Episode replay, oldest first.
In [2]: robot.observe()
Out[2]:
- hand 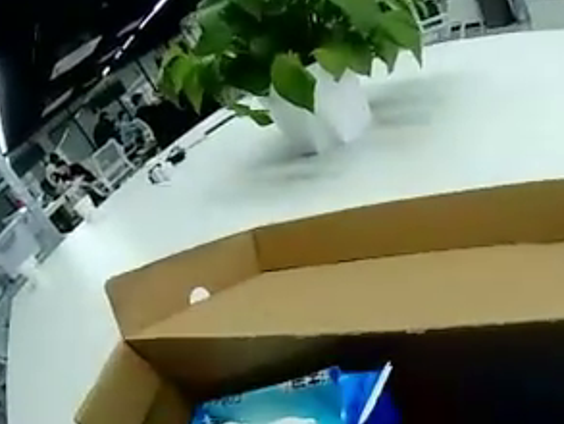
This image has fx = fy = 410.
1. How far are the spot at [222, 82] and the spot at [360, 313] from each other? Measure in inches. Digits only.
17.0
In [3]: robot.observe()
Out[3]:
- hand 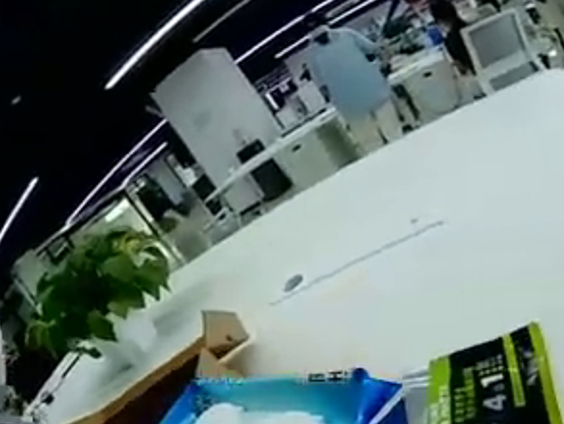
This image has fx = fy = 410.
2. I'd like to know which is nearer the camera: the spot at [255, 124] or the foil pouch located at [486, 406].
foil pouch located at [486, 406]
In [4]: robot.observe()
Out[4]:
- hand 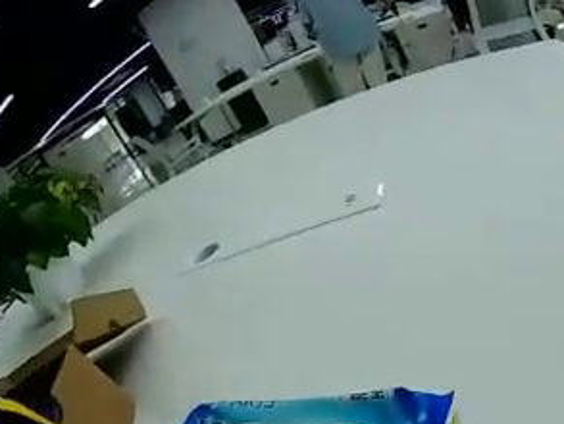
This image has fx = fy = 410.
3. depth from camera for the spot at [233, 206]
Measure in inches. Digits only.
26.1
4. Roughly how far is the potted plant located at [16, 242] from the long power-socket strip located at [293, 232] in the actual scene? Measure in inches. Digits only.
22.1
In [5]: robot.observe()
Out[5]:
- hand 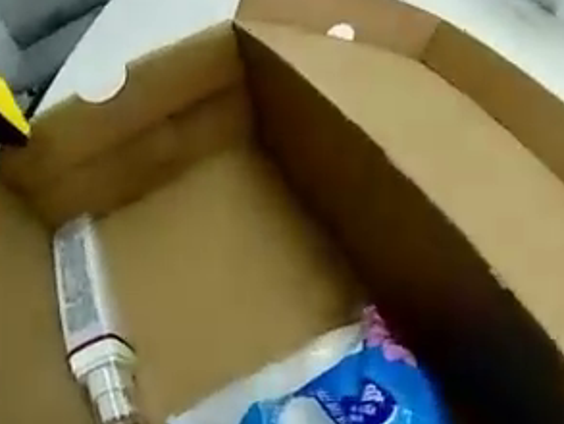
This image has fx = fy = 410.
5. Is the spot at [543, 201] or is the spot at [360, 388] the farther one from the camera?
spot at [543, 201]
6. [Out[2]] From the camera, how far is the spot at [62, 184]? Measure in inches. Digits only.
202.7
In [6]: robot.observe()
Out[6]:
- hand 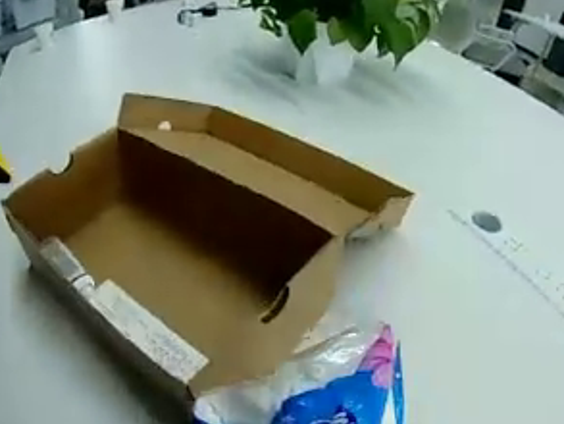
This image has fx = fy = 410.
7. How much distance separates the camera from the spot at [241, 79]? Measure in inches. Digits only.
29.8
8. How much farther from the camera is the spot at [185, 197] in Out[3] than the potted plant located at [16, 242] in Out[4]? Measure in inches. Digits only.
204.7
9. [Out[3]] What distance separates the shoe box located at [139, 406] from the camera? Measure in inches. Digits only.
15.6
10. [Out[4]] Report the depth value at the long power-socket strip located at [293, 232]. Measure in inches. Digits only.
18.5
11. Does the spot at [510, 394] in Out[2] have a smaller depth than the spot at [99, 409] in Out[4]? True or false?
true
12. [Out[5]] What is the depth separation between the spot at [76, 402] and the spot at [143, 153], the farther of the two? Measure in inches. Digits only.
3.1
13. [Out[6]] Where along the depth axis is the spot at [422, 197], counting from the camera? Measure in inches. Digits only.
19.0
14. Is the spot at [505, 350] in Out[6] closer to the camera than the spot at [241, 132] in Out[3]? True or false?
true
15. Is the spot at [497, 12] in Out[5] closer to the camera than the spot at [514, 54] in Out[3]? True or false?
true
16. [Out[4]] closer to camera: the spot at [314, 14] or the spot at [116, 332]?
spot at [116, 332]
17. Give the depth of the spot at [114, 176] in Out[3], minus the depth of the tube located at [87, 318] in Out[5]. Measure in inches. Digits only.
234.2
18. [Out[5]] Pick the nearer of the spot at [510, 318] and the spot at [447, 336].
spot at [510, 318]
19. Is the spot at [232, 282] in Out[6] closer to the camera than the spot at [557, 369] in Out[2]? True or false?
false
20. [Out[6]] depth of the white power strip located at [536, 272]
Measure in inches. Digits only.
15.4
